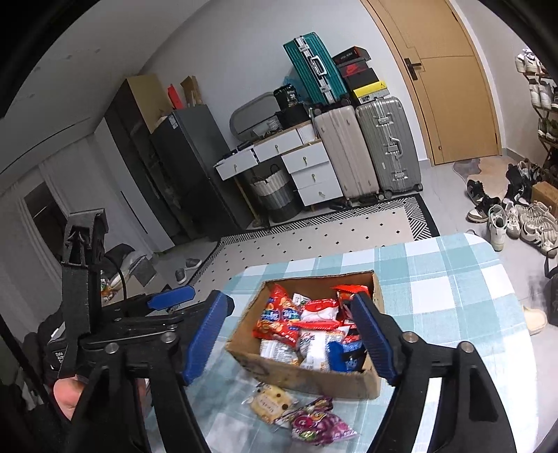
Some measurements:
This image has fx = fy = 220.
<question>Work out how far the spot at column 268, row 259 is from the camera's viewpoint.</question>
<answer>1.584 meters.</answer>
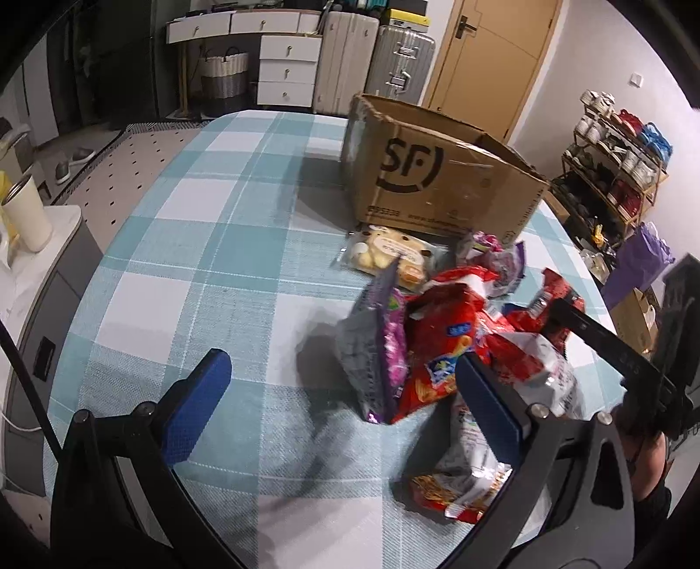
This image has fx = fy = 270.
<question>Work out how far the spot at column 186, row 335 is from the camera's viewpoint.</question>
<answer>0.175 meters.</answer>
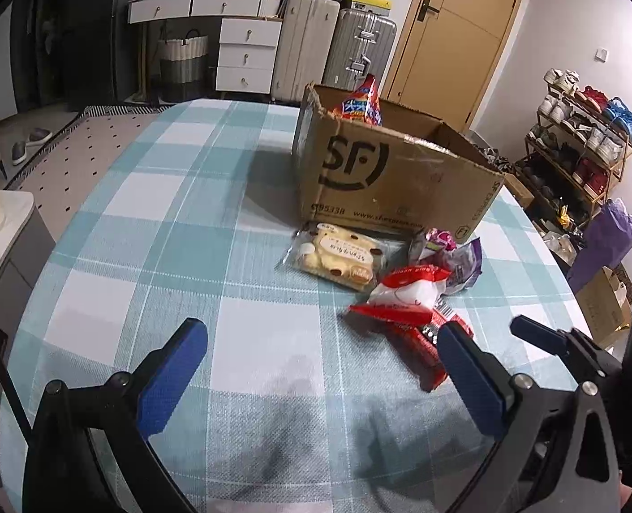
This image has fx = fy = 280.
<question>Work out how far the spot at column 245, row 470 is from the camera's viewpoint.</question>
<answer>0.129 meters.</answer>
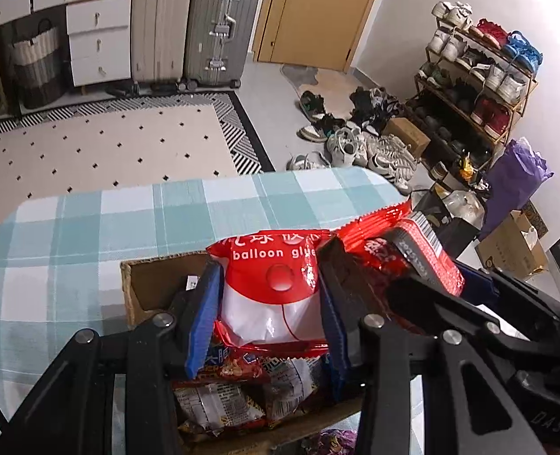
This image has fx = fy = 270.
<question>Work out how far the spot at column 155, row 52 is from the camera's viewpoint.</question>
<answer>1.089 meters.</answer>
